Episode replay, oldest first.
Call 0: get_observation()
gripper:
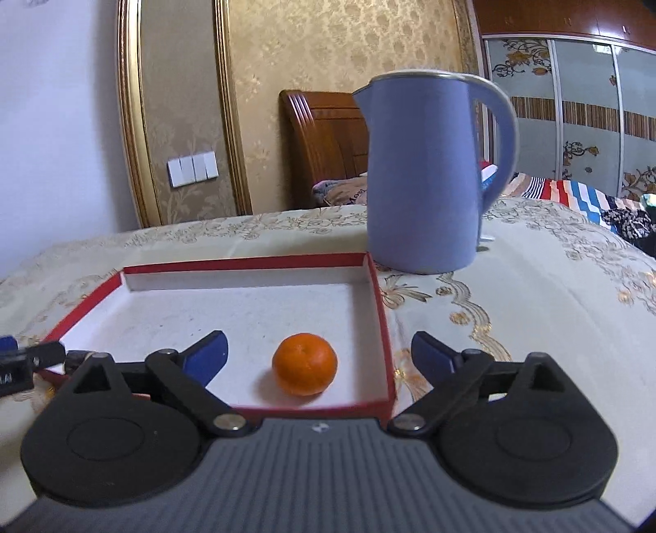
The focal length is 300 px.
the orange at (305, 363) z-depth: 18.4 cm
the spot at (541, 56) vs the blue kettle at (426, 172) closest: The blue kettle at (426, 172)
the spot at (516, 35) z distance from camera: 207.4 cm
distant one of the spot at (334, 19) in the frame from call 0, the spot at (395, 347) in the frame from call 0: The spot at (334, 19) in the frame from call 0
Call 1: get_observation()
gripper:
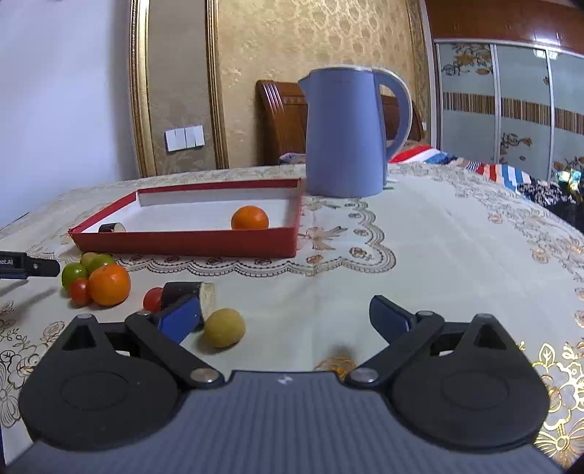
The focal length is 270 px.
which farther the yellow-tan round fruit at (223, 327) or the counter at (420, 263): The counter
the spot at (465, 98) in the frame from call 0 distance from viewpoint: 28.4 cm
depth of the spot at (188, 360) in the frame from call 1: 6.2 cm
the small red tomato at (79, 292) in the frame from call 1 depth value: 20.5 cm
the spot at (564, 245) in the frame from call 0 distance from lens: 36.0 cm
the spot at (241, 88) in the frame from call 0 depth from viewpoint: 102.3 cm
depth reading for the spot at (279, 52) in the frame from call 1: 129.3 cm
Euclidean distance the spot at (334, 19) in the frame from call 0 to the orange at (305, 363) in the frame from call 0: 162.9 cm
